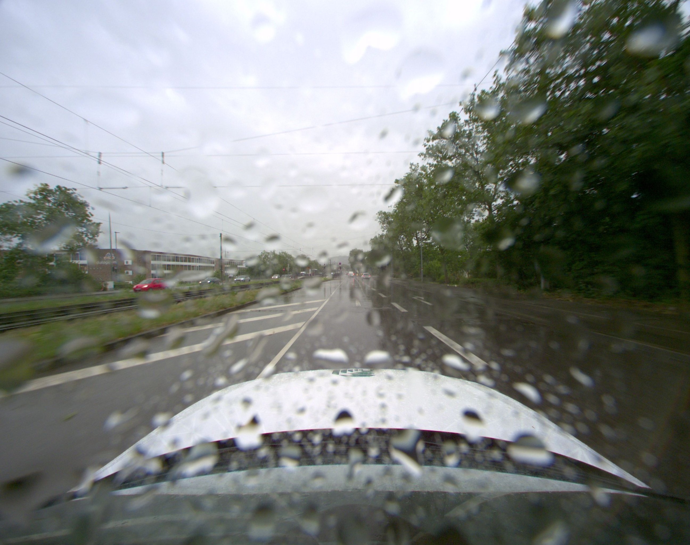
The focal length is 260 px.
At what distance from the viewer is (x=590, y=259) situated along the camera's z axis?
1013 cm

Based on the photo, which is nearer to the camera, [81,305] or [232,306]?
[232,306]

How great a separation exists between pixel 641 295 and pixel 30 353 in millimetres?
16813

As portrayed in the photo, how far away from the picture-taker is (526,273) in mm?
17244

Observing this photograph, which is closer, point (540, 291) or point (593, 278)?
point (593, 278)

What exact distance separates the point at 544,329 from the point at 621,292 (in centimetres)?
546

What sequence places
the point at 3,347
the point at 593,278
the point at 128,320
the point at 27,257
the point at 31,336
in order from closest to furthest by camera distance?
the point at 3,347 < the point at 31,336 < the point at 128,320 < the point at 593,278 < the point at 27,257

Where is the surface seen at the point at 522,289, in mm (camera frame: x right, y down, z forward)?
(9778, 1014, 14575)

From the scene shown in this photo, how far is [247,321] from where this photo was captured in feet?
27.2

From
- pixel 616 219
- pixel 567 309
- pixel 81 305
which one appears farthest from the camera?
pixel 81 305

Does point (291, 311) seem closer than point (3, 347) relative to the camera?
No

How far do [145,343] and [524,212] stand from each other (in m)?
15.5

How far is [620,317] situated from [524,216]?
22.1 ft

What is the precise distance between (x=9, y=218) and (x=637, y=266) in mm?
42361

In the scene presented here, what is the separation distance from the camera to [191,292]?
21.6 meters

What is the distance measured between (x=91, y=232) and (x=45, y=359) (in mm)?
33738

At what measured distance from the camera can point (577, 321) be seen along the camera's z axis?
692cm

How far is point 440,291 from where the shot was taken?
17664 mm

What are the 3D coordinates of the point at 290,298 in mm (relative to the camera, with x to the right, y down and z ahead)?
(-4505, 2112, 19699)

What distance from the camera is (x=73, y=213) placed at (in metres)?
26.9

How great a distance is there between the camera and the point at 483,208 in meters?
21.9

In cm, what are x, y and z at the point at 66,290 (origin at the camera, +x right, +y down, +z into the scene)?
(-3005, 202, 2740)

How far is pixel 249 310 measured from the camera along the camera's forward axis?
35.0ft
